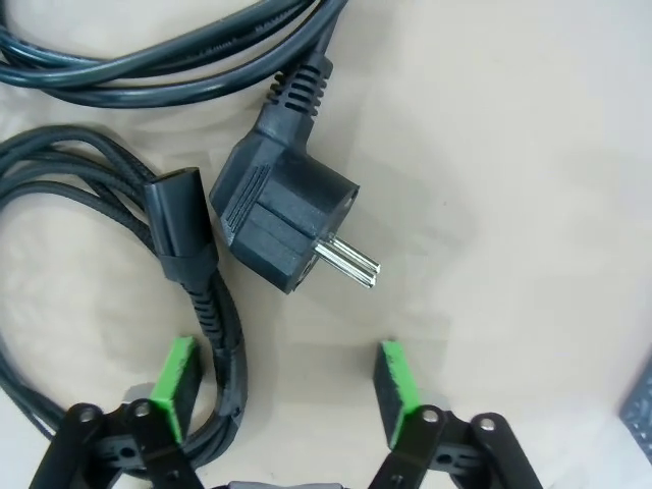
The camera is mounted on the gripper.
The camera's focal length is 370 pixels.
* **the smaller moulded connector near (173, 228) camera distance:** 3.8 in.
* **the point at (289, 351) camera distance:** 5.7 in.
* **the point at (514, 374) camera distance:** 6.3 in.
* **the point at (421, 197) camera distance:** 4.9 in.
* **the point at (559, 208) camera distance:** 5.1 in.
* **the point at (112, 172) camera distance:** 4.3 in.
